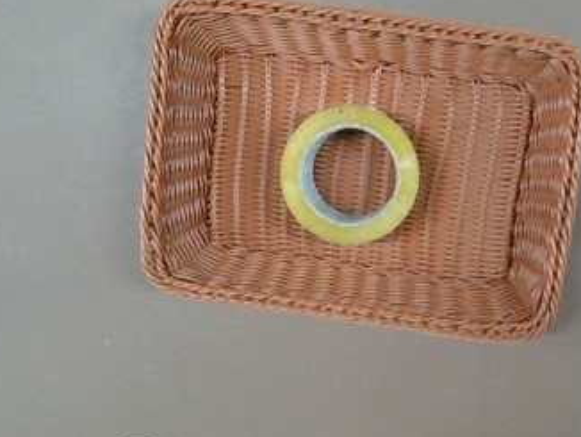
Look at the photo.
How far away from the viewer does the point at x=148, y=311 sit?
65.8 cm

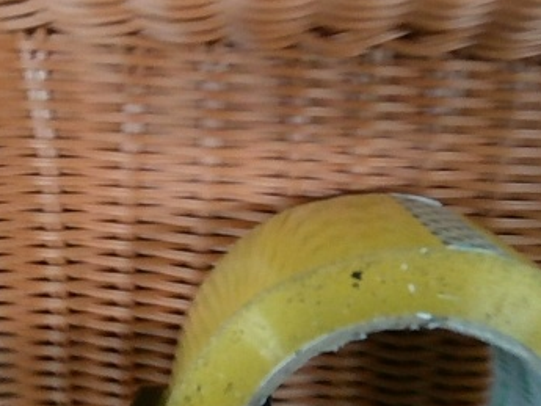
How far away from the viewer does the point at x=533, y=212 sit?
18.5 cm

